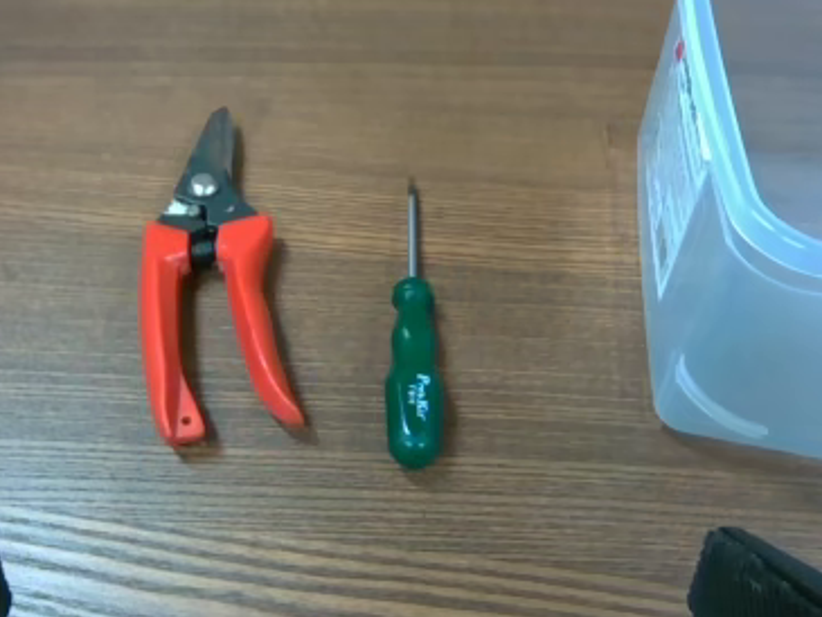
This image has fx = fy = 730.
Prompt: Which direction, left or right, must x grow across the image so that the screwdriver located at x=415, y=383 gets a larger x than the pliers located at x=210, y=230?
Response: right

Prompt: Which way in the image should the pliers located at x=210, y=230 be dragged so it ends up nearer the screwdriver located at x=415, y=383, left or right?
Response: right

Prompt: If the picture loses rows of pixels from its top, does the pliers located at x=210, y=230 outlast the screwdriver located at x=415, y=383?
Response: no

